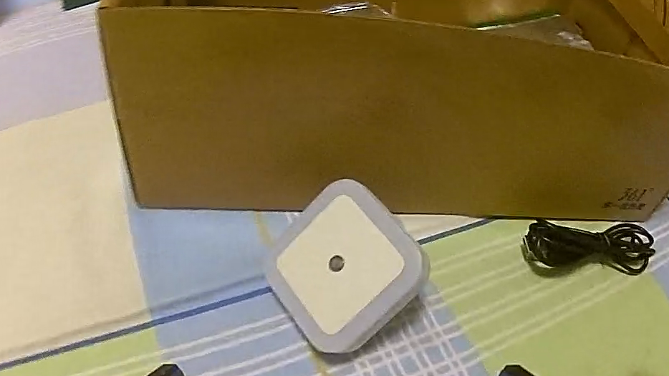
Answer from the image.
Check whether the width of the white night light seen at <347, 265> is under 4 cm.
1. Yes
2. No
2

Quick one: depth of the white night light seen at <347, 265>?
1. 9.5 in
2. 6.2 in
1

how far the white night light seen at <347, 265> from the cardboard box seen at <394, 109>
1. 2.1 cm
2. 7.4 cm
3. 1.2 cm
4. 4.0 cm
2

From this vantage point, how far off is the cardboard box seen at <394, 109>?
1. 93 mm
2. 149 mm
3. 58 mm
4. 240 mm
4

